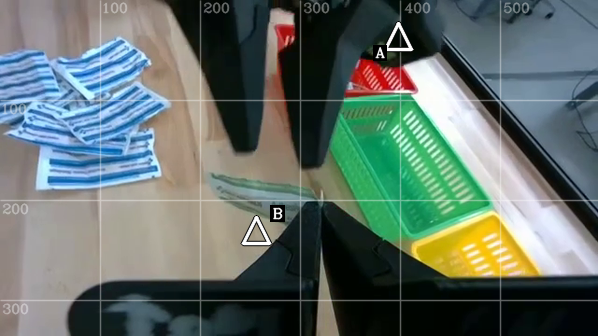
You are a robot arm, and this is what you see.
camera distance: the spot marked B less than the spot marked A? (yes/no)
No.
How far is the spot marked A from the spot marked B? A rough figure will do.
7 inches or so.
